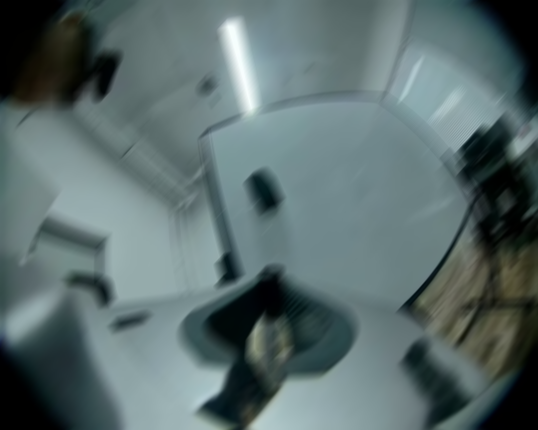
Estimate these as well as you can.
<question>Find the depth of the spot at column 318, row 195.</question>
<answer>Around 33.0 cm.</answer>
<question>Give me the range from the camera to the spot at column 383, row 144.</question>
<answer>Around 37.3 cm.</answer>
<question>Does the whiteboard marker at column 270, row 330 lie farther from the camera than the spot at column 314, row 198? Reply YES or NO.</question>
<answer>NO.</answer>
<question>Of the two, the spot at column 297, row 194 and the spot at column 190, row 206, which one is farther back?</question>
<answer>The spot at column 190, row 206.</answer>
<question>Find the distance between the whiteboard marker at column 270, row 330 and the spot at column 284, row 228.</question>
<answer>Around 23.0 cm.</answer>
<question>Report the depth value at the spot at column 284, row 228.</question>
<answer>Around 31.1 cm.</answer>
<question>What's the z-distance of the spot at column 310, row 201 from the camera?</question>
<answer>Around 32.7 cm.</answer>
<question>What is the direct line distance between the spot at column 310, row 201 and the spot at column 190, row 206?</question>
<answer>Around 274.4 cm.</answer>
